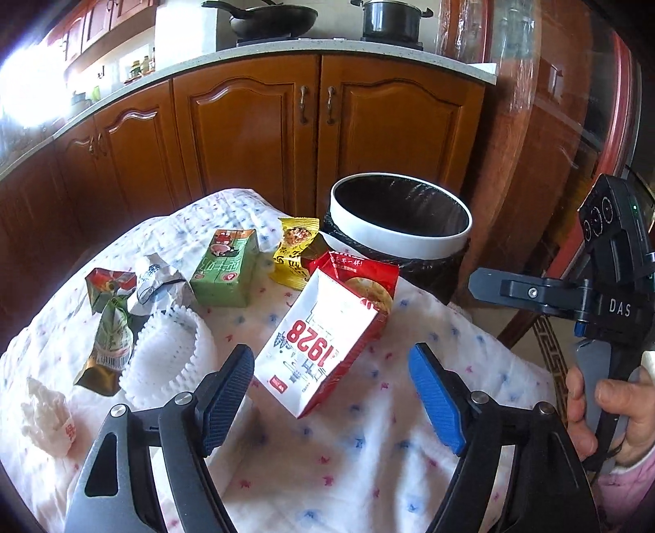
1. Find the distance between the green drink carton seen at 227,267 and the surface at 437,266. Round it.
Roughly 0.23 m.
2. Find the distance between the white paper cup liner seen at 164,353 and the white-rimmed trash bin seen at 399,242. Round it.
Roughly 0.25 m.
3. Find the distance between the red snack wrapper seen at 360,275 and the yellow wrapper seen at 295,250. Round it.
Roughly 0.08 m.
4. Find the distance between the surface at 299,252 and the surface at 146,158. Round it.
Roughly 0.88 m.
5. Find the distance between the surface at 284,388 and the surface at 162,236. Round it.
Roughly 0.30 m.
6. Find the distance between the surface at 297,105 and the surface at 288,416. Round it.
Roughly 0.70 m.
